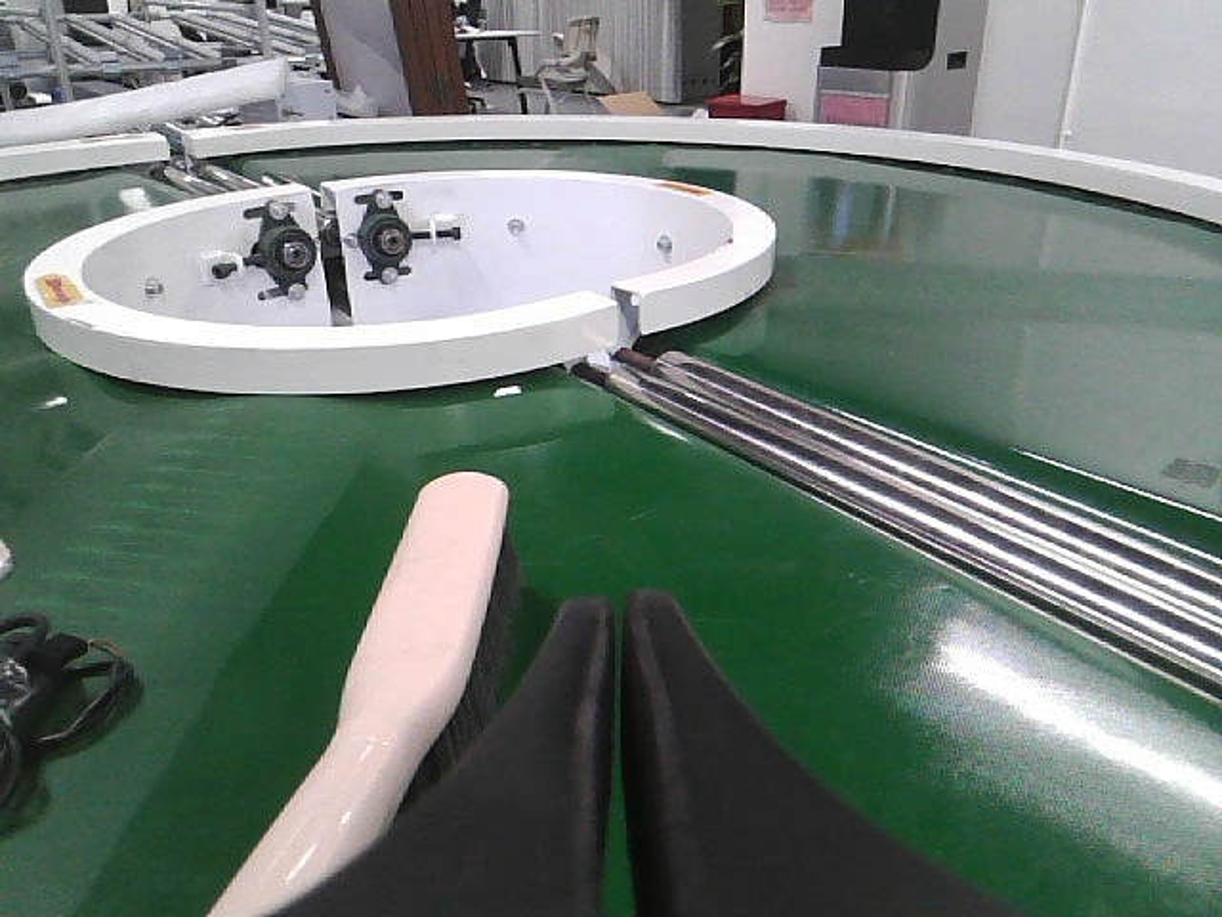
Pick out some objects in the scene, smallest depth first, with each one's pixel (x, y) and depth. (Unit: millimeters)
1. white curved plastic piece: [411, 663], 277 mm
2. black cable: [12, 757], 313 mm
3. black cable: [16, 648], 349 mm
4. black cable: [121, 673], 358 mm
5. metal rod: [1117, 606], 397 mm
6. black metal clamp: [283, 249], 999 mm
7. white curved plastic piece: [1186, 193], 1034 mm
8. black metal clamp: [382, 235], 1075 mm
9. white curved plastic piece: [506, 274], 1131 mm
10. white curved plastic piece: [54, 157], 1326 mm
11. white curved plastic piece: [262, 81], 1809 mm

